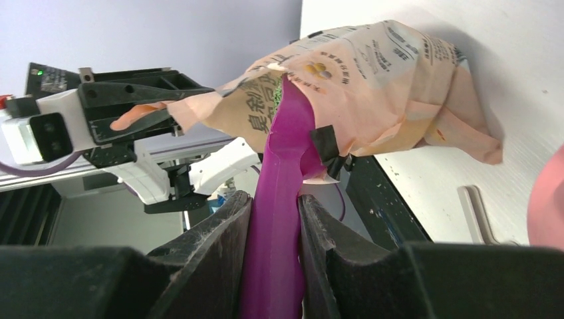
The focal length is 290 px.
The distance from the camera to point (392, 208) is 42.5 cm.
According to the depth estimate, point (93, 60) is 64.2 cm from the camera.
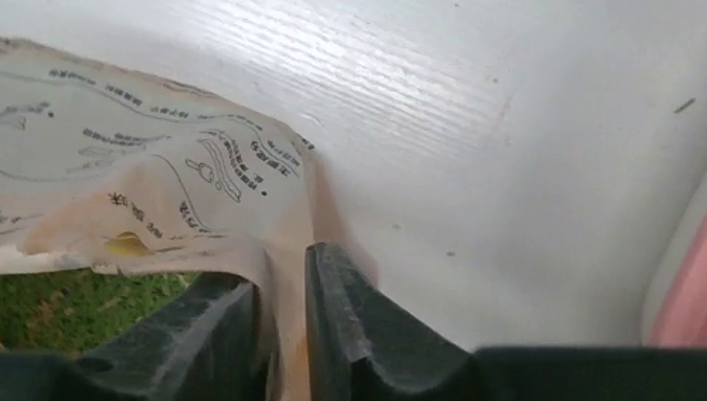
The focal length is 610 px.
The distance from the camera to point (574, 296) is 31.2 cm.
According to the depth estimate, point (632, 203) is 30.8 cm from the camera.
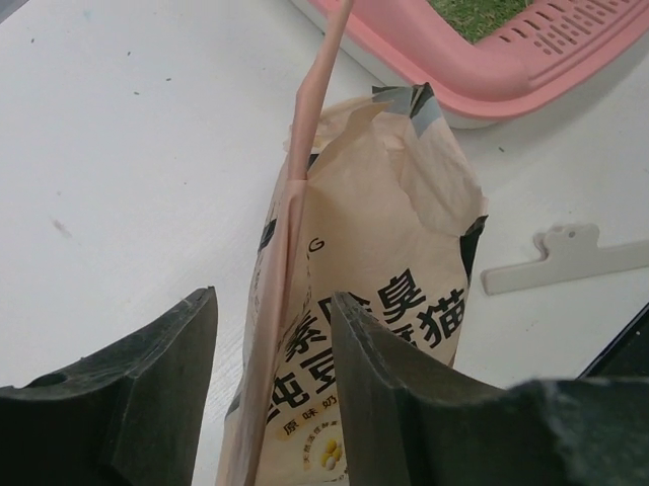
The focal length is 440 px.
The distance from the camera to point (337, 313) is 13.4 cm.
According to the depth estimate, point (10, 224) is 42.6 cm from the camera.
